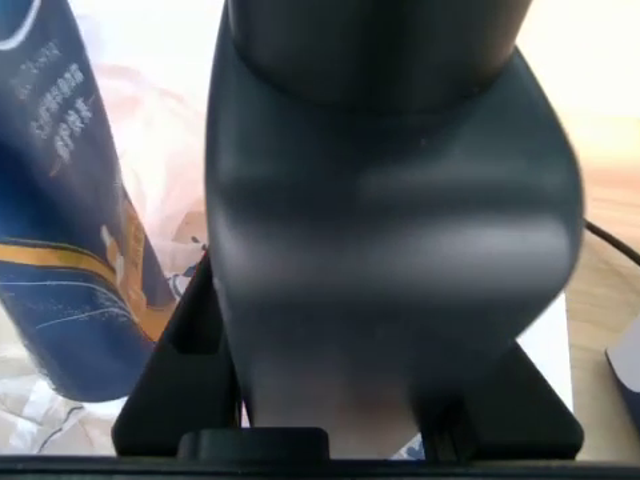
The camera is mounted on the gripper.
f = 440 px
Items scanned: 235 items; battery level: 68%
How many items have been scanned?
235 items

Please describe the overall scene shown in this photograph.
A large, smooth black object fills the centre of the view, with black gripper parts visible below it. A dark blue cylindrical container with pale lettering stands on the left, near some crinkled translucent plastic. A light wooden surface and a thin dark cable are visible on the right.

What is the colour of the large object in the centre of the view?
Black

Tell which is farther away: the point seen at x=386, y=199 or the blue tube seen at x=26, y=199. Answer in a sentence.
Of the two, the point seen at x=386, y=199 and the blue tube seen at x=26, y=199, the farther is the blue tube.

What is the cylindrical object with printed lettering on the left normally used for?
Holding or storing a product

